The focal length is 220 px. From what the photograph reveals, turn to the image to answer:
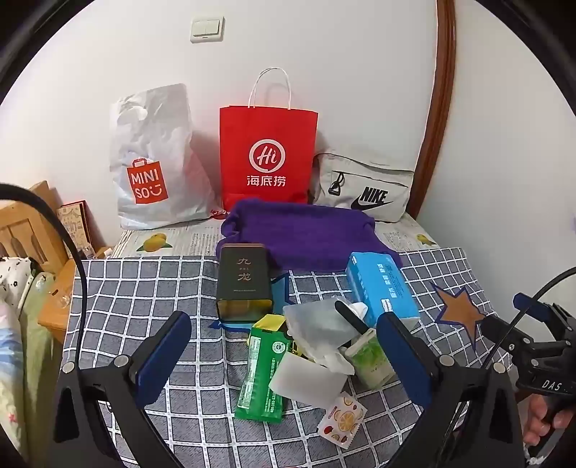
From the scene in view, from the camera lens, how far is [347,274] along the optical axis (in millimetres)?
427

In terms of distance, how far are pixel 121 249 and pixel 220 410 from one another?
0.41 metres

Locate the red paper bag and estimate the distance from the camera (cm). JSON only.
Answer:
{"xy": [268, 155], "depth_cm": 49.3}

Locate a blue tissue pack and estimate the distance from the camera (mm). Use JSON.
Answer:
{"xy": [382, 284], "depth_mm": 337}

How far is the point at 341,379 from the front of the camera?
22.4 centimetres

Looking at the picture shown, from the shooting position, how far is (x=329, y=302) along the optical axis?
320 mm

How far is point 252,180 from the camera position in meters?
0.53

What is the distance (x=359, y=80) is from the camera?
1.673ft

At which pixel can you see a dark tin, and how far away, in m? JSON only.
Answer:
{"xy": [245, 281], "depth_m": 0.313}

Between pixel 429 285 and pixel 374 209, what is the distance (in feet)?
0.89

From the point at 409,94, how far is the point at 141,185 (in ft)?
2.84

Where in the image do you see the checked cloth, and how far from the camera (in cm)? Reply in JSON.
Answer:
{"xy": [144, 288], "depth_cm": 33.9}

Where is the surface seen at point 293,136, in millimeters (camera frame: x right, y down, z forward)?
(23, -266, 469)

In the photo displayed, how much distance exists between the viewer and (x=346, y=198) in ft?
1.89

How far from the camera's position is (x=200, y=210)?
1.649 ft

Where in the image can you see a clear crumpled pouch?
[317, 320]

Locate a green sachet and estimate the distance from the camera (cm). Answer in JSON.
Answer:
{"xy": [265, 371], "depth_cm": 24.7}

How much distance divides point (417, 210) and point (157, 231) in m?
0.94

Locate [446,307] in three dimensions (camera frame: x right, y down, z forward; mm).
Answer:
(356, 125, 377)

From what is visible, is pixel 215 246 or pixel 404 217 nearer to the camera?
pixel 215 246

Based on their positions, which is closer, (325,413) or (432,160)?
(325,413)

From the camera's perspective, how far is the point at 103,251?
0.63m

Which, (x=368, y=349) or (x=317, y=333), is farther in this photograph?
(x=317, y=333)
